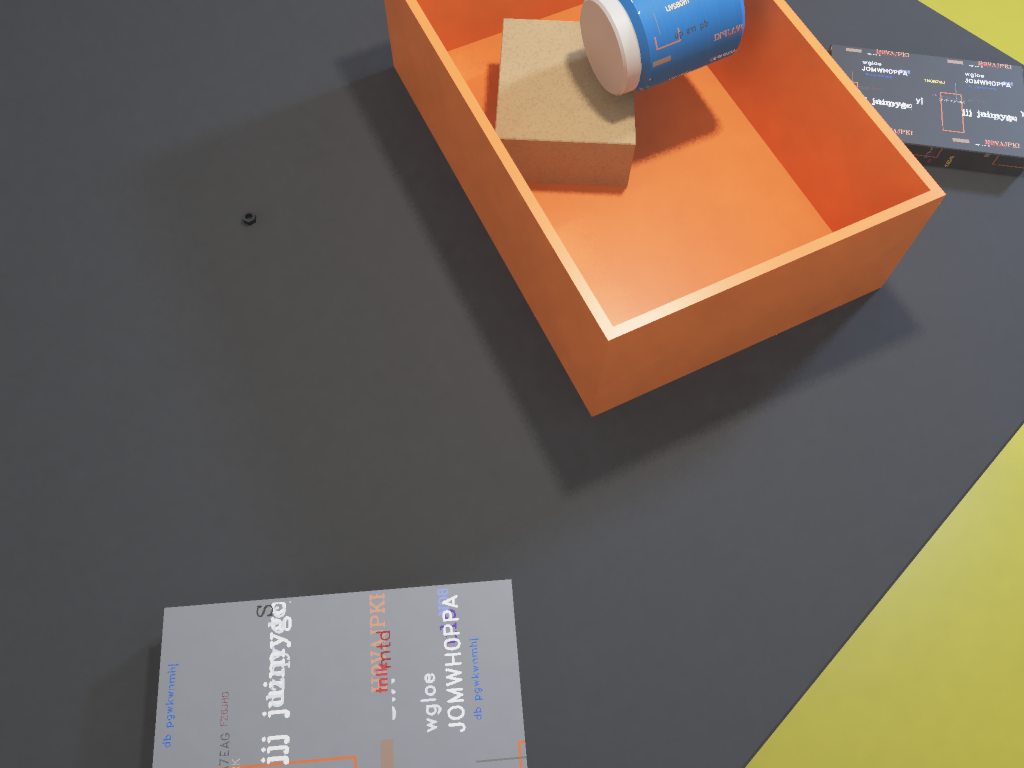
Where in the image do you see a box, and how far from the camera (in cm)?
[560, 108], 74.2 cm

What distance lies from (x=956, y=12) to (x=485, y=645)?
213.7 centimetres

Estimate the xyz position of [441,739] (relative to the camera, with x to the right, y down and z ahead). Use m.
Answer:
(-0.043, 0.215, 0.565)

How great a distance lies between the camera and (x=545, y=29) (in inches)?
30.65

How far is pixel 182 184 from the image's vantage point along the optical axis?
778mm

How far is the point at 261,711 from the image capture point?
0.57 m

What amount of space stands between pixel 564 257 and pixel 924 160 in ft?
1.24

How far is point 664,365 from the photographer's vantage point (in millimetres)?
666

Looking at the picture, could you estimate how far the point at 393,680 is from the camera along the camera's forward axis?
1.900 ft

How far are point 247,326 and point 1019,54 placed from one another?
2.05 metres

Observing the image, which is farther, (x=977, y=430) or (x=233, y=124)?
(x=233, y=124)

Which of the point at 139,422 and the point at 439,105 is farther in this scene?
the point at 439,105

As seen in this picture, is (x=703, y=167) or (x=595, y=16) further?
(x=703, y=167)

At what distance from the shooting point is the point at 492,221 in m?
0.73

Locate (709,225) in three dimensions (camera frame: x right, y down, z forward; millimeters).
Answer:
(161, -129, 760)

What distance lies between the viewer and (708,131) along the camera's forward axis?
2.632ft

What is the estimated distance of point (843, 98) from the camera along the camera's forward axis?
26.72 inches

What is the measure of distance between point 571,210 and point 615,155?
5.7 cm
